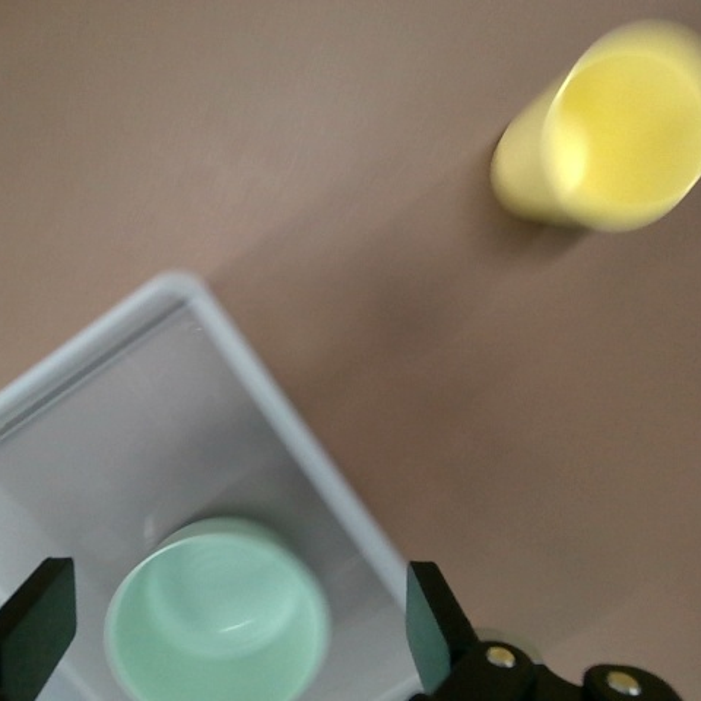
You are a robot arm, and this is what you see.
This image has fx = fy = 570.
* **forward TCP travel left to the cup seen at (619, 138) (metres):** 0.145
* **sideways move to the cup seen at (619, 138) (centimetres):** right 18.9
